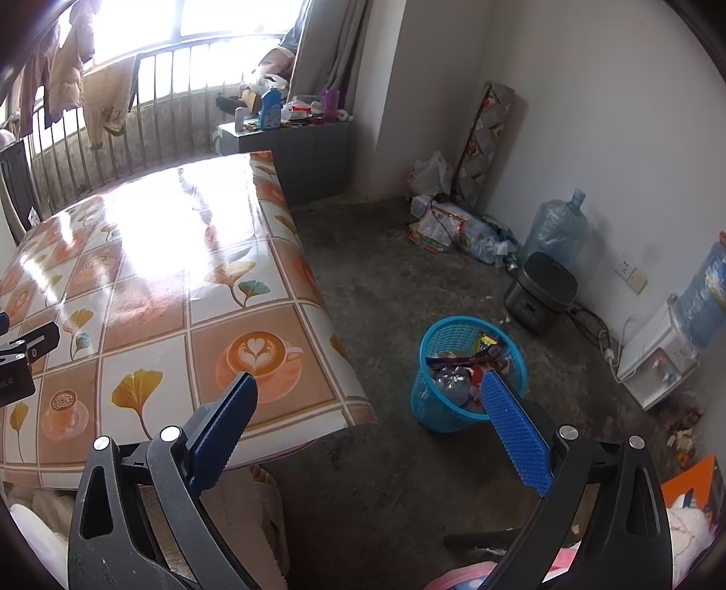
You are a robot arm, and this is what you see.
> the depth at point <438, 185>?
About 54 inches.
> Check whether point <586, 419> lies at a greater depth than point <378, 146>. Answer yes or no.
No.
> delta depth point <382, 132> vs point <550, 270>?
About 10 inches.
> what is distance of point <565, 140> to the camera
About 36 inches.
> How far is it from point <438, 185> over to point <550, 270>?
About 29 inches.
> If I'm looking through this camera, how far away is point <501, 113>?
About 41 inches.
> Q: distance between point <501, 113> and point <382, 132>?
About 24 inches.
